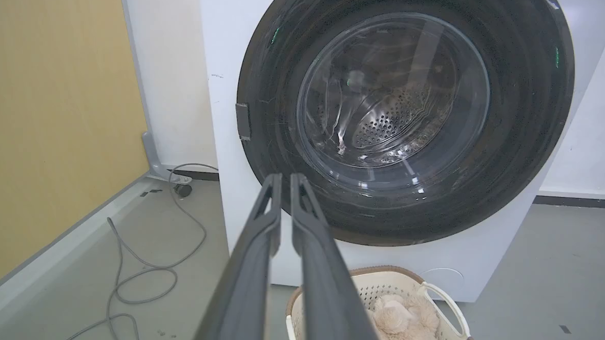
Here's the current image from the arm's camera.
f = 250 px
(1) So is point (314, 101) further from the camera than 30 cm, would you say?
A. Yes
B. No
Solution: A
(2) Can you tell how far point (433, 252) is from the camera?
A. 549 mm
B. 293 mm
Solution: A
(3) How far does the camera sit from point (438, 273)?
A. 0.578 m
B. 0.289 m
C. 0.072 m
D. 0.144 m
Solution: A
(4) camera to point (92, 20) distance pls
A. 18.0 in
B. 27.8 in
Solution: B
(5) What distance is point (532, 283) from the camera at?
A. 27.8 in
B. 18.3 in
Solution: A
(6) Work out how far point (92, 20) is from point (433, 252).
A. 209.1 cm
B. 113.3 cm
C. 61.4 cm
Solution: B
